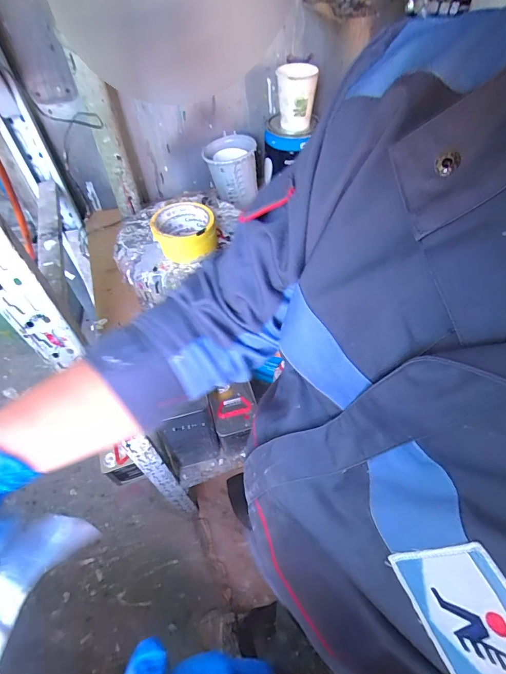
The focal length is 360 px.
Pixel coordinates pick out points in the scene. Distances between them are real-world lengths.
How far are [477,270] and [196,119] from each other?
664 mm

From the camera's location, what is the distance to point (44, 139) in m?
0.636

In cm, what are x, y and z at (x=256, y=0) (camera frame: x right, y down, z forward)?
(0.7, -59.3, 64.3)

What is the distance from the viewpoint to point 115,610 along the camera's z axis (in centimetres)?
107.3

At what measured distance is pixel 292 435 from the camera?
0.948 ft

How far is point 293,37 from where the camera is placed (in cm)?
61.8

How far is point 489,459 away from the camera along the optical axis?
0.162 m

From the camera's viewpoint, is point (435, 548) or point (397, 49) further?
point (397, 49)

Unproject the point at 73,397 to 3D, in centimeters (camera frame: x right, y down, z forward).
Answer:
(-14.2, 4.8, 28.8)

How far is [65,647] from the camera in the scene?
1002 millimetres

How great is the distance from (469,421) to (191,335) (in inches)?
8.76

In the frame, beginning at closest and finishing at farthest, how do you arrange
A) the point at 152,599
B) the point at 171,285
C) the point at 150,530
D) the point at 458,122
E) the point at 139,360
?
the point at 458,122 < the point at 139,360 < the point at 171,285 < the point at 152,599 < the point at 150,530

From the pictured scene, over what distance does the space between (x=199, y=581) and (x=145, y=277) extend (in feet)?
3.332

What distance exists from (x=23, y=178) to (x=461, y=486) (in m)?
0.804

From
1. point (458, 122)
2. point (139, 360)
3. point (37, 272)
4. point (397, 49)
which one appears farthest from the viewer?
point (37, 272)

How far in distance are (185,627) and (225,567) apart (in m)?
0.183

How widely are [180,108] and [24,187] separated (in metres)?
0.326

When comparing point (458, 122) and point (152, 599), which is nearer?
point (458, 122)

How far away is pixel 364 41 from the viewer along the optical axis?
650 mm

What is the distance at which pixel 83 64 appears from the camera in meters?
0.544

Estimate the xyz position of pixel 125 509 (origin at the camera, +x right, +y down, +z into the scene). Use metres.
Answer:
(-0.429, 0.581, 1.231)

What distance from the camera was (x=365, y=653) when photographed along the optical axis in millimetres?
237

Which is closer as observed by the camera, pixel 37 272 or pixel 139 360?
pixel 139 360
